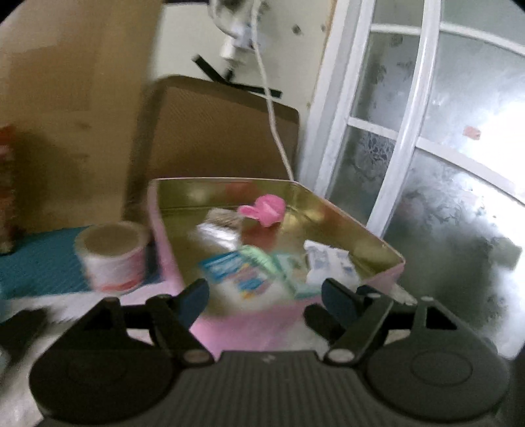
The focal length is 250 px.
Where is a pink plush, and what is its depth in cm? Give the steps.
Location: (268, 209)
Endpoints: (250, 217), (285, 203)
Size in the image = √((285 - 250)² + (217 - 203)²) = 38 px
Physical size ≈ 7.1 cm
Distance = focal length · physical size / size in the image = 250 · 7.1 / 38 = 46.7 cm
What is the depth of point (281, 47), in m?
0.433
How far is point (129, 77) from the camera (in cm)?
29.5
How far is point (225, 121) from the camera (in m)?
0.422
